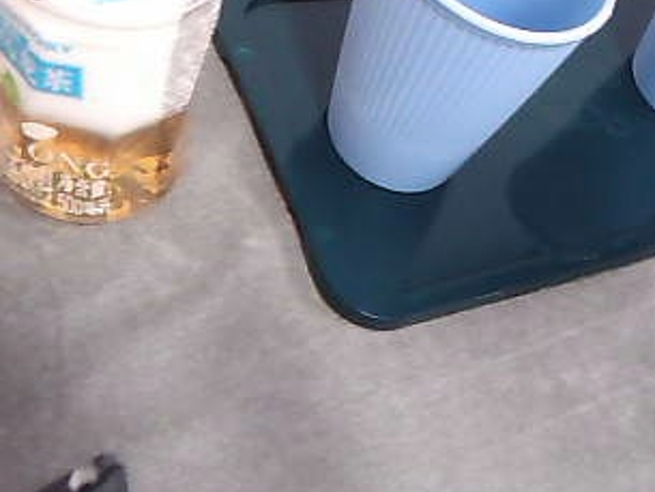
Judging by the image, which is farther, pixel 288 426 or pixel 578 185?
pixel 578 185

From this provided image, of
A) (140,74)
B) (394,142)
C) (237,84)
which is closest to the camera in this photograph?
(140,74)

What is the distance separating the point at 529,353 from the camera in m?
0.364

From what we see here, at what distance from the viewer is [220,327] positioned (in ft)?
1.110

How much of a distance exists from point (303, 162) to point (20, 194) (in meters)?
0.100

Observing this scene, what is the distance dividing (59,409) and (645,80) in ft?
0.957

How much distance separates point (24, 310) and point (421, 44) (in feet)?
0.495

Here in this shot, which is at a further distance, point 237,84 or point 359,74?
point 237,84

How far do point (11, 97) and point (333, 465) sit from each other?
0.492 ft

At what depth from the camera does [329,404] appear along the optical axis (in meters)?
0.334

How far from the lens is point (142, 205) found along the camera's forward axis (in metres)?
0.346

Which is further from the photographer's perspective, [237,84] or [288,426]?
[237,84]

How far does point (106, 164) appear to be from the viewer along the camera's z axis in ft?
1.036

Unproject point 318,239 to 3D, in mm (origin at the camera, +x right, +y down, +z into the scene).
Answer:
(-3, -2, 359)

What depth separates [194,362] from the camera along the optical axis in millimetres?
330

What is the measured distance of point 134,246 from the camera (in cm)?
34.6

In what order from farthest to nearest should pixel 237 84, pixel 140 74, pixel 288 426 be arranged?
pixel 237 84 → pixel 288 426 → pixel 140 74

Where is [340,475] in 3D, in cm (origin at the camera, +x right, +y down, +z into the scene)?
(0.4, 7.6, 32.4)

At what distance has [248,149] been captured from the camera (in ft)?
1.238

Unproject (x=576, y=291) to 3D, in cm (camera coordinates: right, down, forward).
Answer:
(10.0, 1.8, 38.5)

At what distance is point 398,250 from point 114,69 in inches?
5.27

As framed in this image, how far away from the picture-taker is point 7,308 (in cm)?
32.5

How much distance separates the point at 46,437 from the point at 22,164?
0.085m
